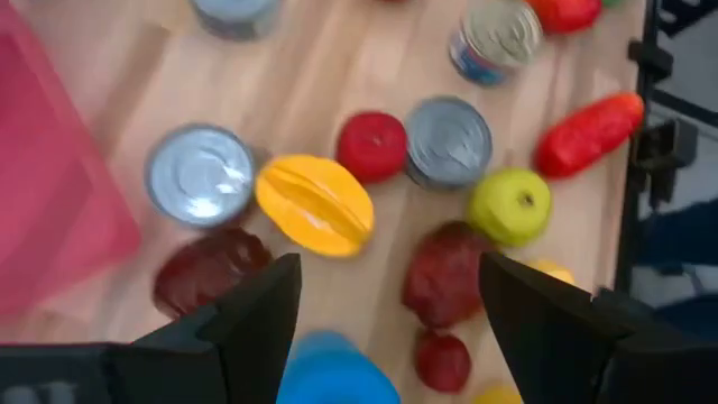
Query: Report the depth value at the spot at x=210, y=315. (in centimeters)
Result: Depth: 6.7 centimeters.
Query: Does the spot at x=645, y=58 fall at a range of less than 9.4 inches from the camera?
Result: no
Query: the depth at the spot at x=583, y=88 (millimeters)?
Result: 422 millimeters.
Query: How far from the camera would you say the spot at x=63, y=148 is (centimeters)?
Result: Depth: 31.0 centimeters.
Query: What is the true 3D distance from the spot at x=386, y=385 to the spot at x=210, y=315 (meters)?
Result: Just about 0.152 meters.
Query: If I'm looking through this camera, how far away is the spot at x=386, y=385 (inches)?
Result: It's roughly 7.6 inches from the lens.
